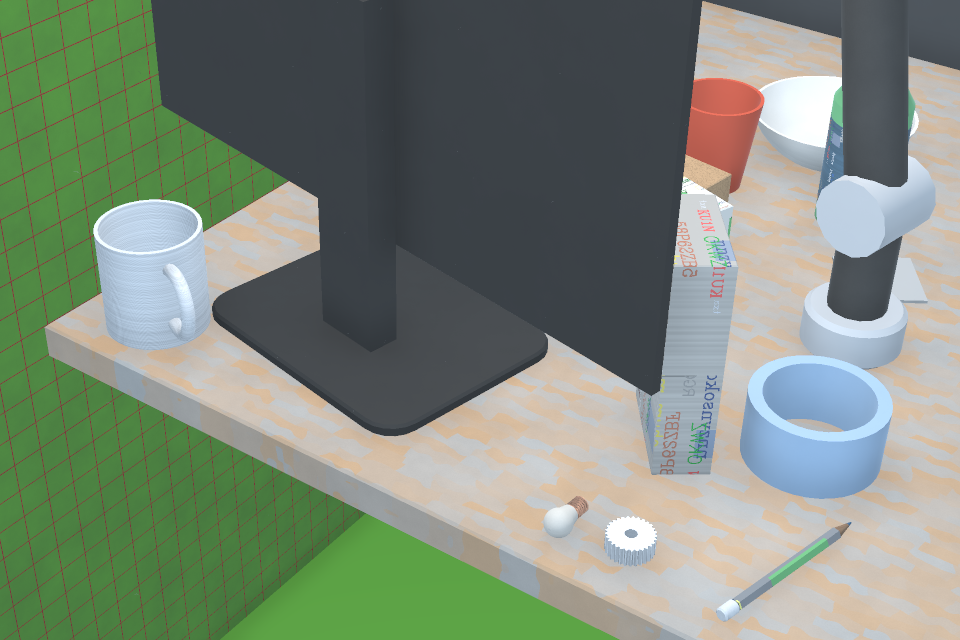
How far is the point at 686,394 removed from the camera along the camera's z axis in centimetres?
99.5

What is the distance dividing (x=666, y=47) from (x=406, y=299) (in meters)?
0.403

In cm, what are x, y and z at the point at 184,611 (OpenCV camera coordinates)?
(-38.7, 38.2, 203.0)

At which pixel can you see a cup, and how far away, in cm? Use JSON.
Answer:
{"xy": [723, 131], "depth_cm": 130.3}

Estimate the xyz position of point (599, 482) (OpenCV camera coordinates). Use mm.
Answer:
(79, 108, 1026)

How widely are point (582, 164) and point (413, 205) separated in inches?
7.01

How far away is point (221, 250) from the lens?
1256mm

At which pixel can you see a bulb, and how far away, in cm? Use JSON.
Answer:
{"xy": [564, 517], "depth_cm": 96.9}

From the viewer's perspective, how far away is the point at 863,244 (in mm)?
1080

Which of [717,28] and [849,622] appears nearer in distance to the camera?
[849,622]

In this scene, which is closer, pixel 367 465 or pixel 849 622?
pixel 849 622

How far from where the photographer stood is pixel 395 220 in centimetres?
108.3

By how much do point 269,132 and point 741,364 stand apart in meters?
0.392

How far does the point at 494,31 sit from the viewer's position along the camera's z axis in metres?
0.934

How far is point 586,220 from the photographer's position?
937 mm

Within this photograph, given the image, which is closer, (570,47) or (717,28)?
(570,47)

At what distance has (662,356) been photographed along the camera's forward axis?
3.098 ft

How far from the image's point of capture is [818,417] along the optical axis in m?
1.084

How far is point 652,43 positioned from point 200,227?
0.418 meters
